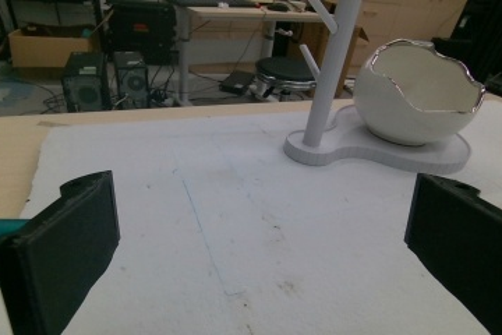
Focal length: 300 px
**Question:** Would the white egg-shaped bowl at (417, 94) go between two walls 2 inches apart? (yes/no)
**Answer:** No

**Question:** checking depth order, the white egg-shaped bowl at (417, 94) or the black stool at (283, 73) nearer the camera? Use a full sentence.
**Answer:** The nearer to the camera, of the white egg-shaped bowl at (417, 94) and the black stool at (283, 73), is the white egg-shaped bowl.

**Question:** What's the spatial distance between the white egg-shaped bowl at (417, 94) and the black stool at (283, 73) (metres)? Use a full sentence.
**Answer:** Going straight from the white egg-shaped bowl at (417, 94) to the black stool at (283, 73) covers 0.925 metres.

